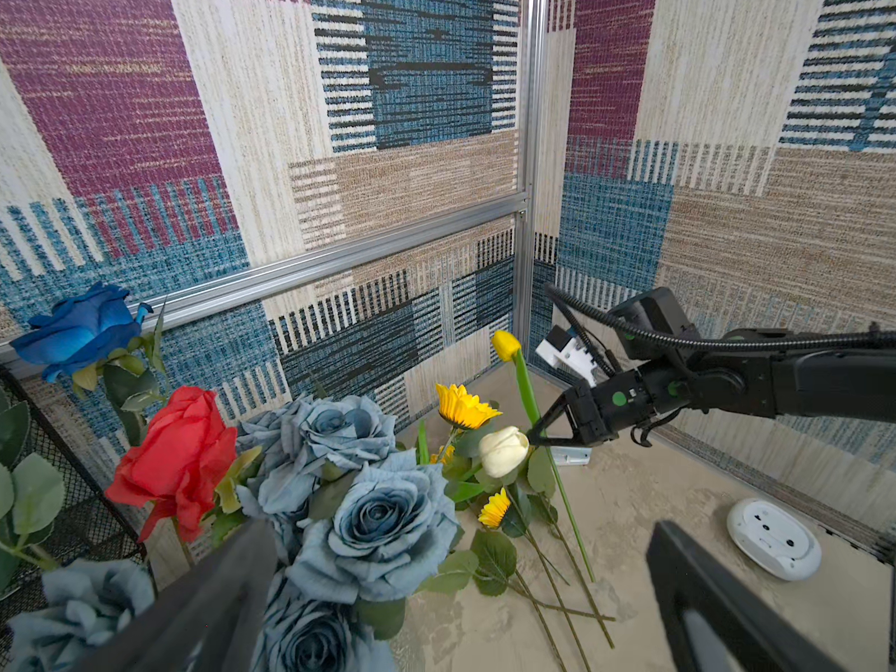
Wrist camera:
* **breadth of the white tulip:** 1.7 in
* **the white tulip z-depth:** 12.7 in
